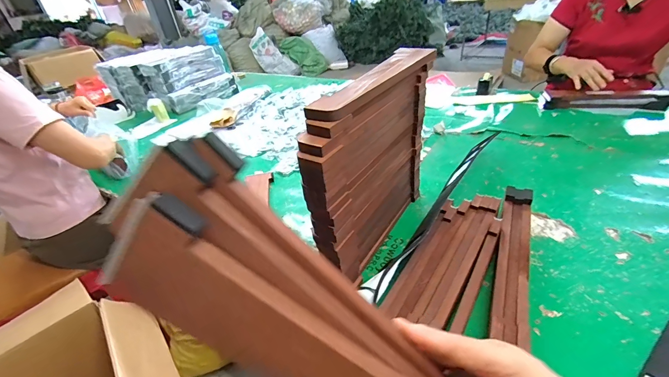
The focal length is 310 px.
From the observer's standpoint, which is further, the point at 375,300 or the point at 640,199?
the point at 640,199

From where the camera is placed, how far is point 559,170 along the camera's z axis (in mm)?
816

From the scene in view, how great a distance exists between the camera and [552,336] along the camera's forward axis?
468mm

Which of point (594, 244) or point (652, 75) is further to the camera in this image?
point (652, 75)

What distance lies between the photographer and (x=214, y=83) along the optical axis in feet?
5.279

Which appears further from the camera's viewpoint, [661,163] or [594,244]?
[661,163]

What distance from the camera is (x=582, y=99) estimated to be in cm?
107.8

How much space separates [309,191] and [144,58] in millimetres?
1548

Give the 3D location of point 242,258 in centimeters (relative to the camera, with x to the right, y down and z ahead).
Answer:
(-6.1, 4.6, 20.6)

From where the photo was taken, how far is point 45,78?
80.89 inches

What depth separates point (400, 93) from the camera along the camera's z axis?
54.8cm

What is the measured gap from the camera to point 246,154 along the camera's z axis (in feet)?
3.542

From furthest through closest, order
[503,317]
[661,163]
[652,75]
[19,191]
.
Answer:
[652,75] → [19,191] → [661,163] → [503,317]

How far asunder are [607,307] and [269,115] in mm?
1158

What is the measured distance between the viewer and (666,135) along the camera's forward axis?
2.967 ft

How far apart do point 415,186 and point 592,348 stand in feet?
1.383

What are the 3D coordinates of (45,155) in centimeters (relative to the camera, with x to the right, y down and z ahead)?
(-77.5, -8.9, 83.9)

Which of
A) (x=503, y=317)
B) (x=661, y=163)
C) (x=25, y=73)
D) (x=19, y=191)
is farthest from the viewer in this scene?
(x=25, y=73)

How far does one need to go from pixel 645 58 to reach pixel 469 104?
638 mm

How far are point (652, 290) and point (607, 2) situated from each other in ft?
3.491

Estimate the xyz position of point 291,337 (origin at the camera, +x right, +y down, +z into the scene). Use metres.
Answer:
(-0.027, 0.096, 0.201)

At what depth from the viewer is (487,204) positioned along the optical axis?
61.1cm

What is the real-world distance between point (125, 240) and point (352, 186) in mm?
322
